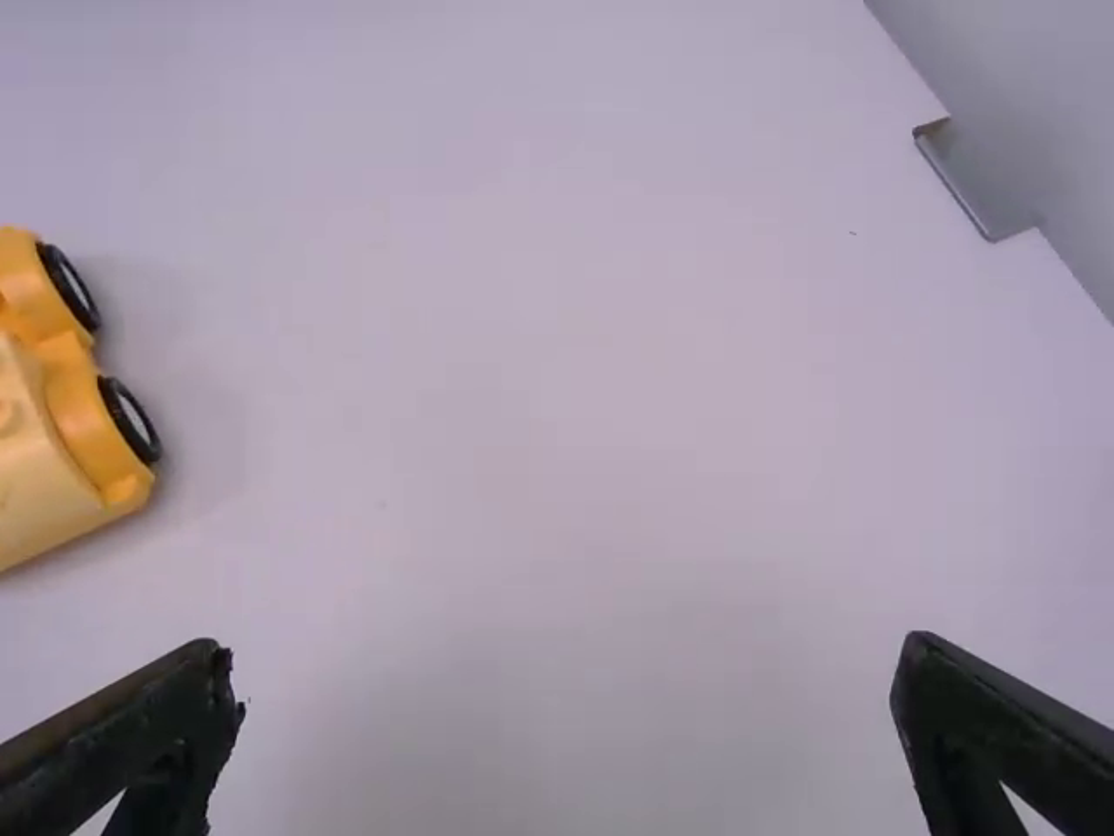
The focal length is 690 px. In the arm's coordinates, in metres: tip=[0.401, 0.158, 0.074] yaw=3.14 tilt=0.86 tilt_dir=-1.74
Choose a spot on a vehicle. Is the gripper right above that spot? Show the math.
Vehicle: pixel (61, 397)
Spot straight below the gripper: (492, 693)
Offset right in the picture ≈ -0.115 m
Offset up in the picture ≈ 0.070 m
Picture right, in the arm's axes = (cos(yaw), sin(yaw)) = (cos(3.14), sin(3.14)) = (-1.000, 0.002)
Picture up, in the arm's axes = (-sin(yaw), cos(yaw)) = (-0.002, -1.000)
Move = offset right × picture right + offset up × picture up = -0.115 × (-1.000, 0.002) + 0.070 × (-0.002, -1.000) = (0.115, -0.070) m
Goal = tip + move = (0.401, 0.158) + (0.115, -0.070) = (0.516, 0.088) m
Length of the move = √(0.115² + (-0.070)²) = 0.135 m
Lined up (within 0.02 m)? 0.135 ≥ 0.02, so no
